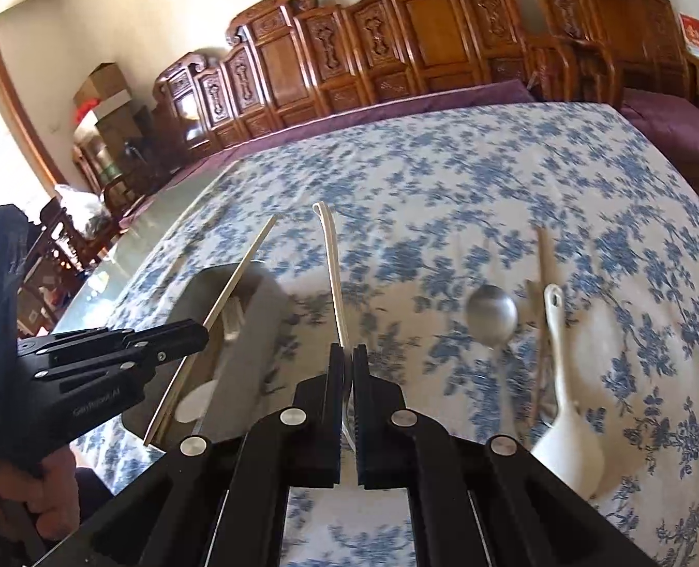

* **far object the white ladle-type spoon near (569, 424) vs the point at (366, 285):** The point at (366, 285)
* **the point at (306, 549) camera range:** 16.3 cm
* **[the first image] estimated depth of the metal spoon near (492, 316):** 23.8 cm
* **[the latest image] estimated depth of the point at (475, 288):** 27.2 cm
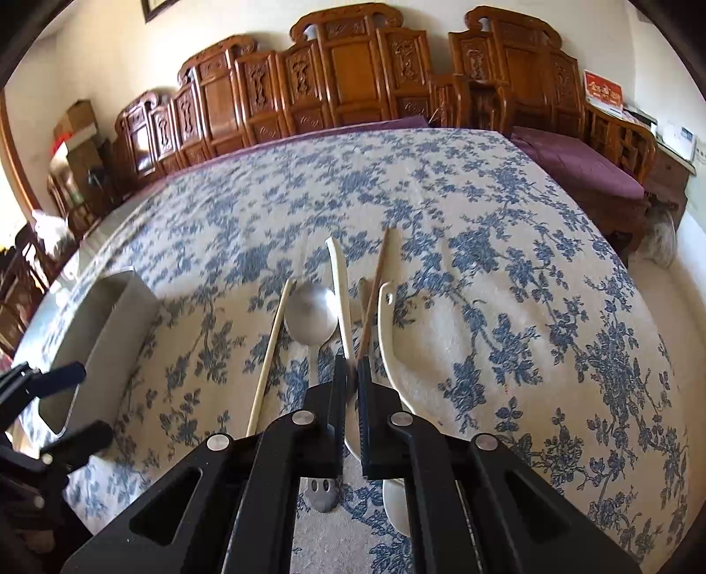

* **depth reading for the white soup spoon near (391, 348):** 18.6 cm
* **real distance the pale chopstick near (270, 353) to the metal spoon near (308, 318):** 4.0 cm
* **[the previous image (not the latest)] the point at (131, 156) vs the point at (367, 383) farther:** The point at (131, 156)
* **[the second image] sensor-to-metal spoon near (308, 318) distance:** 20.5 cm
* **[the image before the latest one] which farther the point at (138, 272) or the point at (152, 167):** The point at (152, 167)
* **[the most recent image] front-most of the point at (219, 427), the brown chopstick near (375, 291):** The point at (219, 427)
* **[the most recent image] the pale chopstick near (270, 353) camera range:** 19.8 cm
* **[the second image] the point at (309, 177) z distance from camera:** 41.1 cm
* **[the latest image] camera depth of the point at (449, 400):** 15.4 cm
